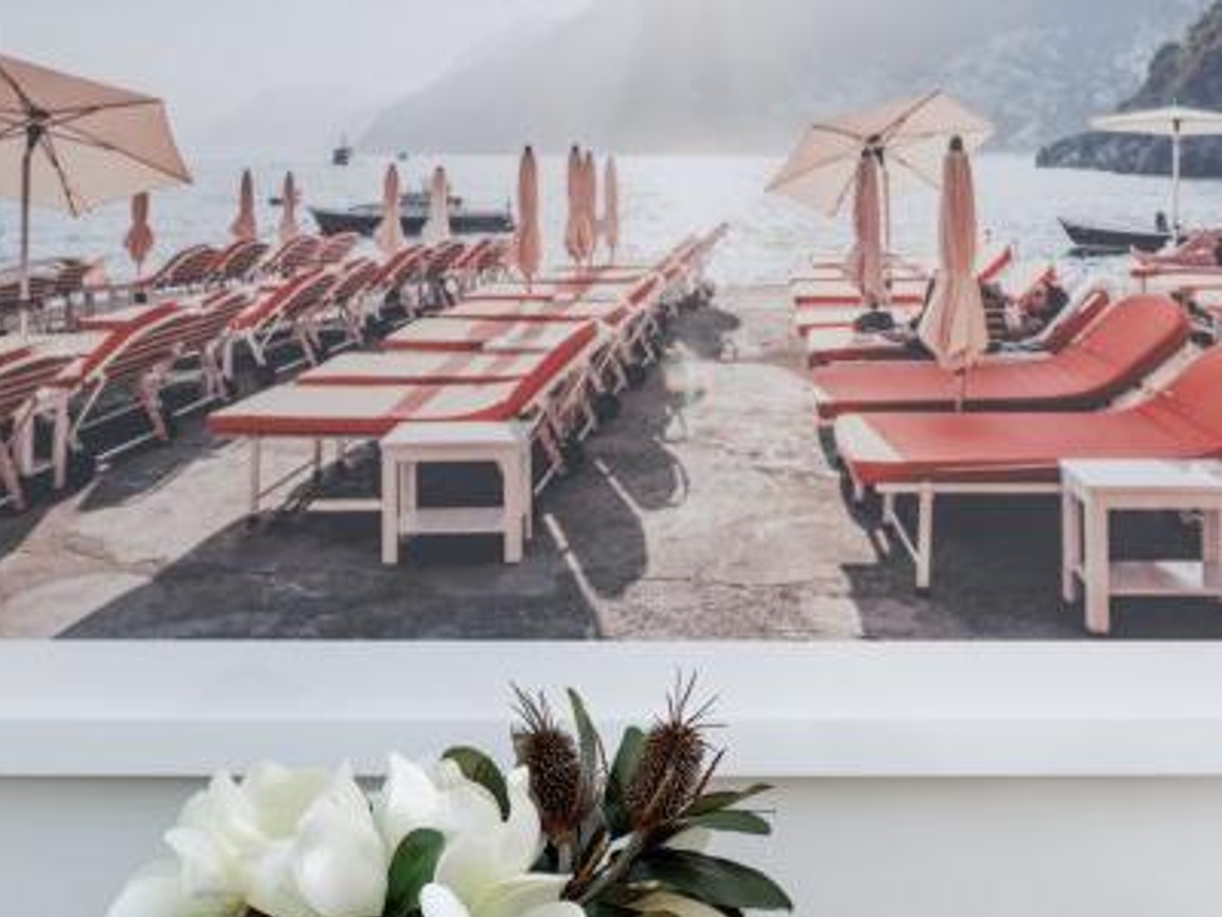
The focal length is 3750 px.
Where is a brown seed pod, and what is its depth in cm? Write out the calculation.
Position in the image: (670, 765)
Endpoints: (646, 832), (691, 683)
Apparent span = √((691 - 646)² + (832 - 683)²) = 156 px
Actual span ≈ 10.0 cm
Distance = focal length × actual span / apparent span = 3750 × 10.0 / 156 = 240.4 cm
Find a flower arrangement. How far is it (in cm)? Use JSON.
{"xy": [441, 897], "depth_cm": 226.9}
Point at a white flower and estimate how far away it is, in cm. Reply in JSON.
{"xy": [258, 863], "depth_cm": 232.5}
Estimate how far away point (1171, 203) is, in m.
2.73
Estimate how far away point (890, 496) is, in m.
2.72
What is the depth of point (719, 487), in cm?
272.4
